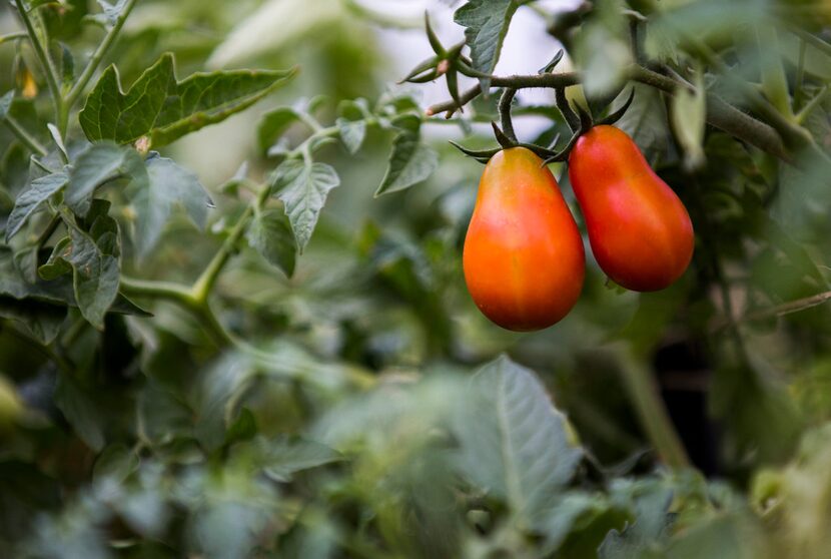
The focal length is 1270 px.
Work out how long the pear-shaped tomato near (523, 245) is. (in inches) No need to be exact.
2 in.
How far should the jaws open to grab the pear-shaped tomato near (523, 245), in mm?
31 mm.
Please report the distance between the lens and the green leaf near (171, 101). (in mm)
370 mm.
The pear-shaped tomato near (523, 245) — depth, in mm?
331 mm.
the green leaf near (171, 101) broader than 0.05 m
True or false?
False.
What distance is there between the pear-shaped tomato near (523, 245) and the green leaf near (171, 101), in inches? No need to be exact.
5 in.
